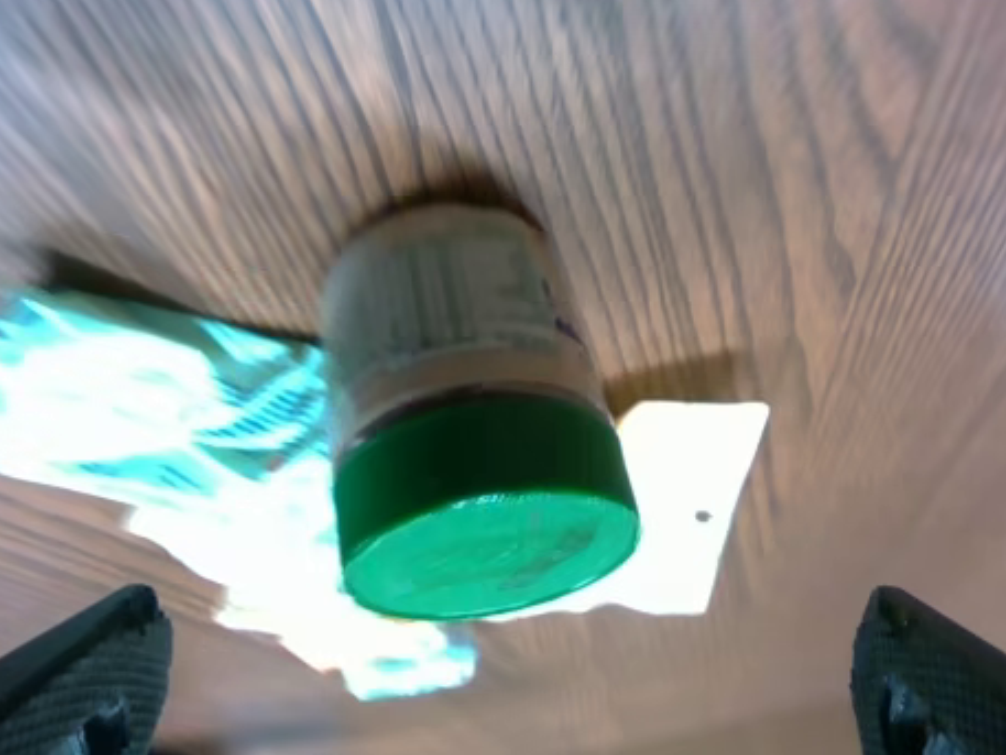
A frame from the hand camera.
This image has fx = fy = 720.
<question>Looking at the green ribbed lid, how wide is it?</question>
<answer>5.9 centimeters</answer>
<question>What's the range from the camera to the green ribbed lid?</question>
<answer>13.1 centimeters</answer>
